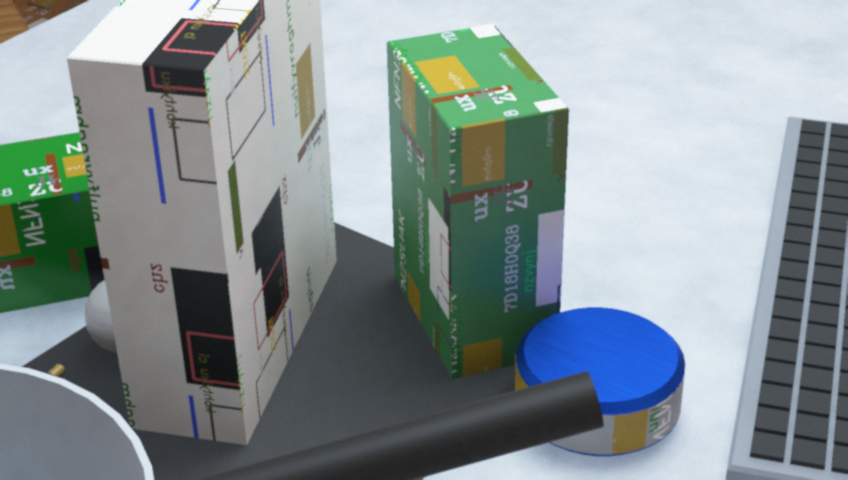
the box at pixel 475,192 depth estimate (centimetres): 70
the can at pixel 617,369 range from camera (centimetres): 71
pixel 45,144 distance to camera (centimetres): 84
